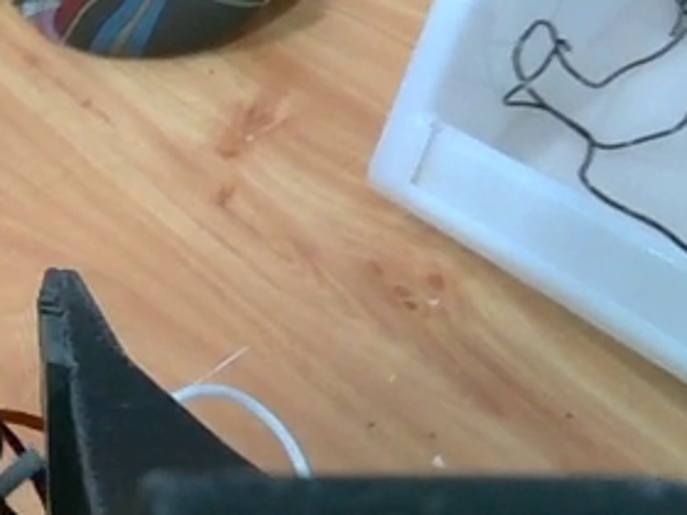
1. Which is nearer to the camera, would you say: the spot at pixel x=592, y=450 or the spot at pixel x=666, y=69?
spot at pixel x=592, y=450
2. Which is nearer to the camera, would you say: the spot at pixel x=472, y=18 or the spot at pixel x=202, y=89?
spot at pixel x=472, y=18
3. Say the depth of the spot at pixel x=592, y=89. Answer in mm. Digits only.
376
